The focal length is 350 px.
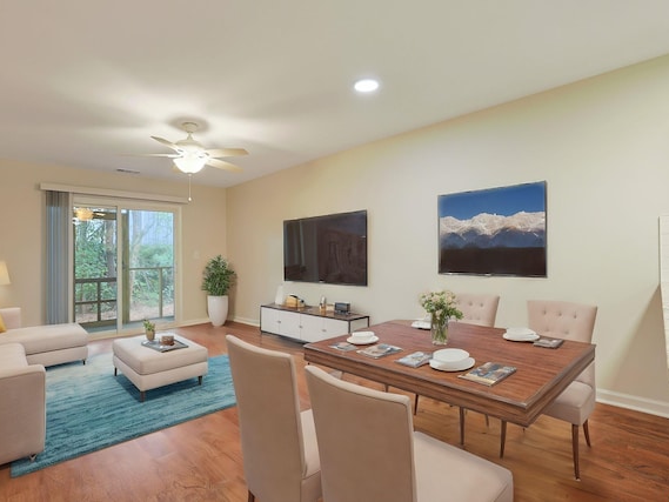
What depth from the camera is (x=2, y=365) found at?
2724 mm

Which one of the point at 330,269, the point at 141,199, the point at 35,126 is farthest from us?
the point at 141,199

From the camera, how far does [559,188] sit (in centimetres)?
316

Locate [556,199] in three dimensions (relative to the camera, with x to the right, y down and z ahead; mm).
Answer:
(1920, -449, 3171)

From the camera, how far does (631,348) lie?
288 centimetres

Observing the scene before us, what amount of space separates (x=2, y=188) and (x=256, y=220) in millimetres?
3592

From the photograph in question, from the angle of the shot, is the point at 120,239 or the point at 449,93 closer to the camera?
the point at 449,93

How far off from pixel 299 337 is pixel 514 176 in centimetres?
323

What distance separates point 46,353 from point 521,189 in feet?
17.0

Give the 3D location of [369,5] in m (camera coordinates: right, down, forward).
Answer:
(0.20, -1.39, 2.03)

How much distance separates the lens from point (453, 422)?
2716 mm

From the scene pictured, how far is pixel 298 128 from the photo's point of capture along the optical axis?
3.90m

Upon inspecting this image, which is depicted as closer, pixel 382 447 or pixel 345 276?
pixel 382 447

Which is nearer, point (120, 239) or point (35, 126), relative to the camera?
point (35, 126)

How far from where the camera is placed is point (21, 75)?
2.59m

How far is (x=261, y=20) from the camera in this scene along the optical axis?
2.11 metres

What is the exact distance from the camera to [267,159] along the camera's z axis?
16.7 ft

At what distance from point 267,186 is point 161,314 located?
9.79ft

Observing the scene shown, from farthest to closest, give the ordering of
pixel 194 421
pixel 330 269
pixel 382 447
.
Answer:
pixel 330 269 > pixel 194 421 > pixel 382 447

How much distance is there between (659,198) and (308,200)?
3.84m

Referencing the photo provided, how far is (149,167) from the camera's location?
531 centimetres

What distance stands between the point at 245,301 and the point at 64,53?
4.80 metres

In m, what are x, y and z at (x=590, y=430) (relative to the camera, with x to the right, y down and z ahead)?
(1.79, 1.26, 2.57)
